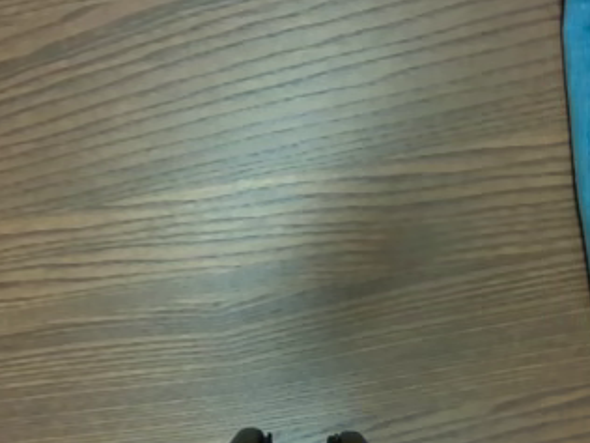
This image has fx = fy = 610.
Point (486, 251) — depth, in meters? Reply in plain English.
The distance from the camera to point (486, 251) is 0.375 m.
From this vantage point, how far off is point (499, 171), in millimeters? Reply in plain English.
The range from the camera to point (499, 171) is 371 mm.
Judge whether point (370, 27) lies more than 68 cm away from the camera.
no
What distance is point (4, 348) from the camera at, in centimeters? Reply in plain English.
Looking through the camera, point (4, 348) is about 39.0 cm away.
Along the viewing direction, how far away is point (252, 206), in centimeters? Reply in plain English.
The camera is separated from point (252, 206) by 37.7 cm.
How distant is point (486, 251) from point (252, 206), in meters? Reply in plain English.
Between point (252, 206) and point (486, 251), the distance is 0.147 m.
